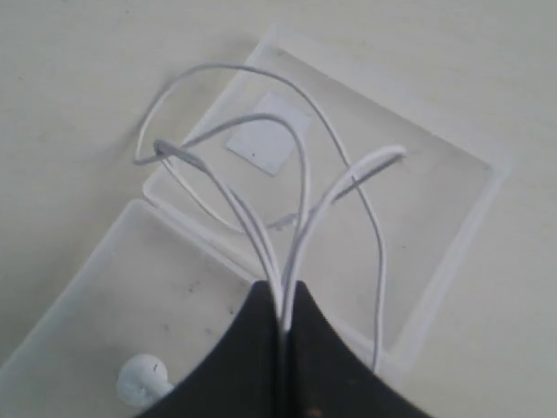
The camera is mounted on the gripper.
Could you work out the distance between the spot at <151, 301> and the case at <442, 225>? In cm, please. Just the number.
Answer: 11.6
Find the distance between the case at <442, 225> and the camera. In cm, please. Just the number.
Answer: 17.7
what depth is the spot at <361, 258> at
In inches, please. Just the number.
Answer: 6.8
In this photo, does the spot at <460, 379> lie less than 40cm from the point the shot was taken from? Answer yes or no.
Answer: yes
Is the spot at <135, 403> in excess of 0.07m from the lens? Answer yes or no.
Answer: yes
